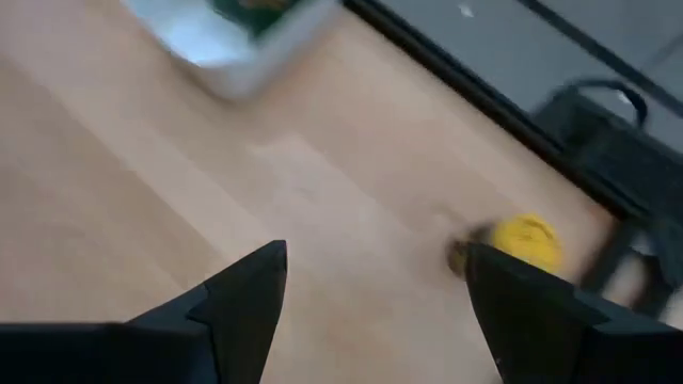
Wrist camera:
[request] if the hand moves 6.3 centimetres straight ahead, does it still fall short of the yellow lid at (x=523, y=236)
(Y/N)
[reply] Y
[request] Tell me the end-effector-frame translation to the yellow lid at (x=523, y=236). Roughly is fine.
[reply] right by 12 centimetres, then down by 6 centimetres, then forward by 13 centimetres
